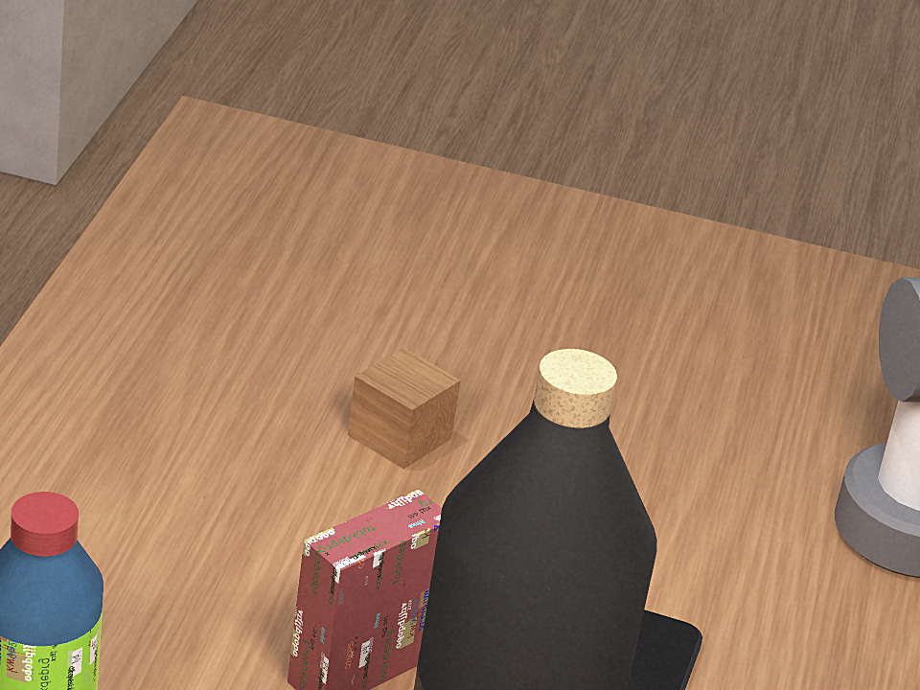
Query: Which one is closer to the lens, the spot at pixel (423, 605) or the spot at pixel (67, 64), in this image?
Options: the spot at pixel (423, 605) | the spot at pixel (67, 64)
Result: the spot at pixel (423, 605)
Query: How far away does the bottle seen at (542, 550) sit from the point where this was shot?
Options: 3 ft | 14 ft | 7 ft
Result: 3 ft
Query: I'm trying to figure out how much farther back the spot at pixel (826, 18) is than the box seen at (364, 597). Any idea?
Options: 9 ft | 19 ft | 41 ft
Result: 9 ft
